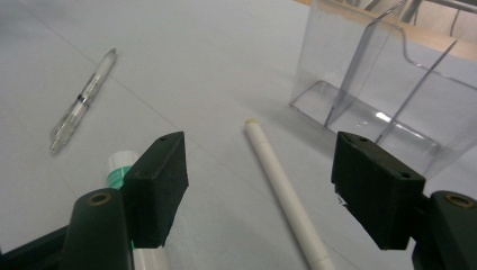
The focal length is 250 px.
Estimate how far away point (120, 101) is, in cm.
24.4
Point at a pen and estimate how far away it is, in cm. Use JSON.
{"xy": [62, 132], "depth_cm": 21.8}
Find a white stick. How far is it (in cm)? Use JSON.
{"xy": [313, 249], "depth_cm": 14.6}
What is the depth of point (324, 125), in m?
0.220
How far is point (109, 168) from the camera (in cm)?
16.6
